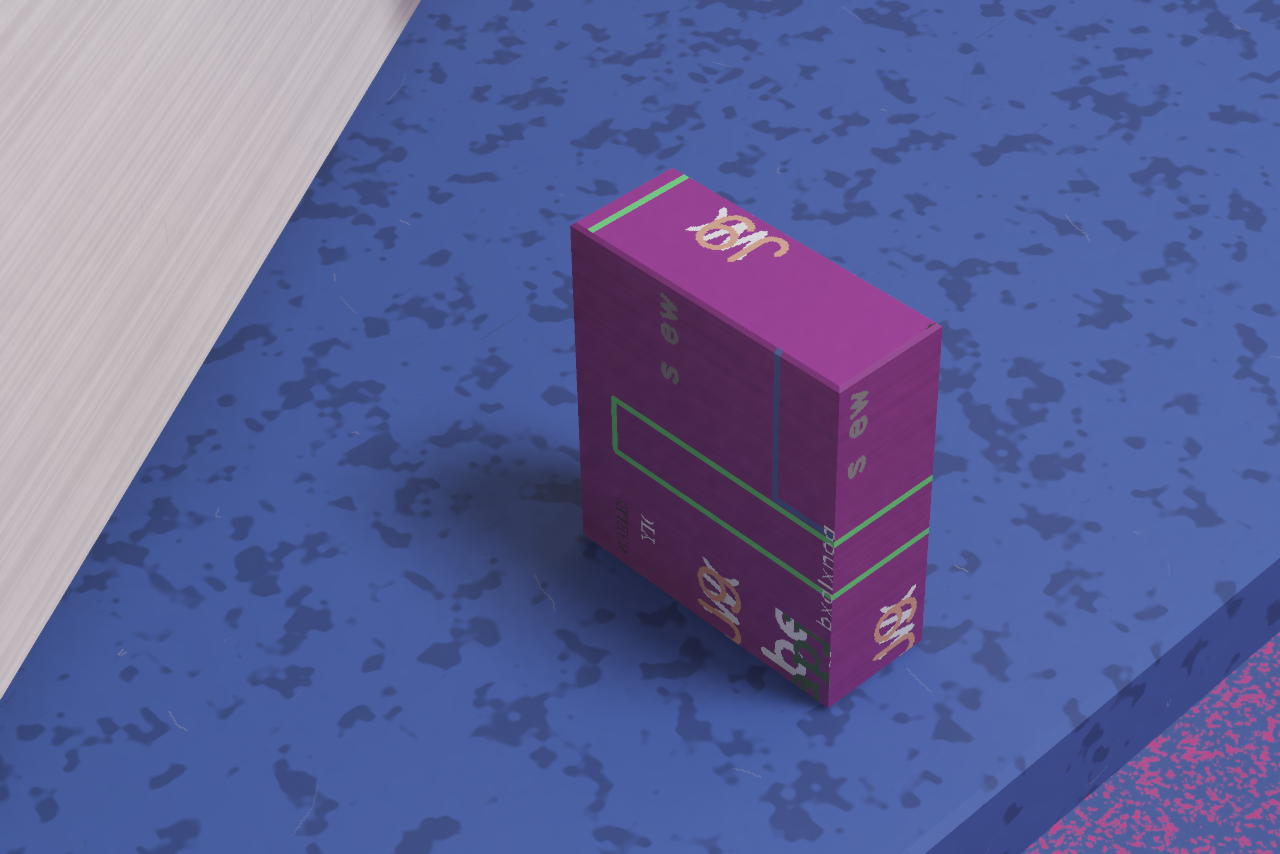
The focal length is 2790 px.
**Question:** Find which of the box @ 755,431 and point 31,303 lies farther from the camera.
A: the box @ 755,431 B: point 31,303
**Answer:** A

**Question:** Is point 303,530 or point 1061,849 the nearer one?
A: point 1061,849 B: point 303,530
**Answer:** B

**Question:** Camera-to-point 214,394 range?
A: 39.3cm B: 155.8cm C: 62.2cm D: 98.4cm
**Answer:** C

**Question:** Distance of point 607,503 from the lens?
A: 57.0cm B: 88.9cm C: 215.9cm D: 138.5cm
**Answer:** A

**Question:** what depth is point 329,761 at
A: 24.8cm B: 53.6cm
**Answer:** B

